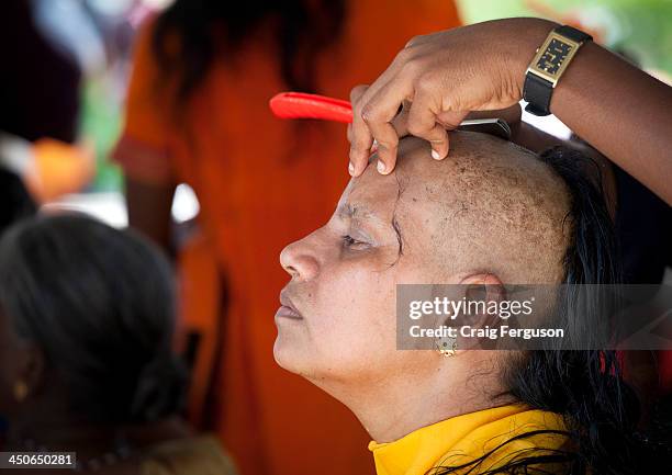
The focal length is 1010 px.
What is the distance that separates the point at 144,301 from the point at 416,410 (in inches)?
41.4

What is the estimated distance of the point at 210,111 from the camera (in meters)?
2.35

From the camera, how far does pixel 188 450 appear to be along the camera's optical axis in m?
2.25

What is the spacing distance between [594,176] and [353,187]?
365 millimetres

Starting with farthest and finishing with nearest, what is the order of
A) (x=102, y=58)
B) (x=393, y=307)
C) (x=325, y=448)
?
(x=102, y=58) → (x=325, y=448) → (x=393, y=307)

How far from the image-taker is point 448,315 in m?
1.40

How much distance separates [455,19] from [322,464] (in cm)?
99

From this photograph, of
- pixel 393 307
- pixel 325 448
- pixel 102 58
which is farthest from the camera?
pixel 102 58

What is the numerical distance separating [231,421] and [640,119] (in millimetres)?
1531

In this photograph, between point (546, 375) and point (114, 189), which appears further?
point (114, 189)

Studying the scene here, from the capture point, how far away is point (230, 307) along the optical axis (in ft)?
8.14

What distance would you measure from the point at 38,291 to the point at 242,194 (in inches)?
19.8

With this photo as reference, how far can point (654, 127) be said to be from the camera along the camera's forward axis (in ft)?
4.07

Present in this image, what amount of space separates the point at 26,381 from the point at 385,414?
108 centimetres

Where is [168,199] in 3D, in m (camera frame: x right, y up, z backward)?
(-0.45, 0.10, -2.69)

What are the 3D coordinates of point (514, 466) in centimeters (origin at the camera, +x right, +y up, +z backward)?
(24, -30, -133)

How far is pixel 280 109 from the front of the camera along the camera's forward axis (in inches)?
61.5

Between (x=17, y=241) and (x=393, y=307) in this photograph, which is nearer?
(x=393, y=307)

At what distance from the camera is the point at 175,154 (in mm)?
2512

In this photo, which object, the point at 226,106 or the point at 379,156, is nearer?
the point at 379,156

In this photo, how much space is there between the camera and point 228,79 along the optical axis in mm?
2334

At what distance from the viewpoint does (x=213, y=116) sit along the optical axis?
7.72 feet

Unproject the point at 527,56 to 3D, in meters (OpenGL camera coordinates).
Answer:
(0.25, 0.23, -1.30)
